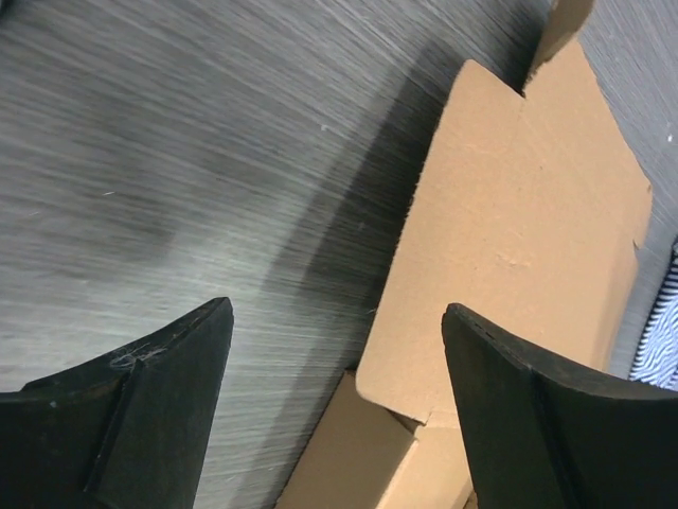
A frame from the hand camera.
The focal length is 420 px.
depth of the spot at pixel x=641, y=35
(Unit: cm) ~30.3 cm.
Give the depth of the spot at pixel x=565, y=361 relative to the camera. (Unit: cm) ~9.1 cm.
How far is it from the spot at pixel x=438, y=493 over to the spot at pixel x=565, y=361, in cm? ~35.1 cm.
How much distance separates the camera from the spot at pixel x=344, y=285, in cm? ~22.6 cm.
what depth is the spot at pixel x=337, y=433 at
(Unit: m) ~0.240 m.
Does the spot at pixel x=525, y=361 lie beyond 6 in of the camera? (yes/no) No.
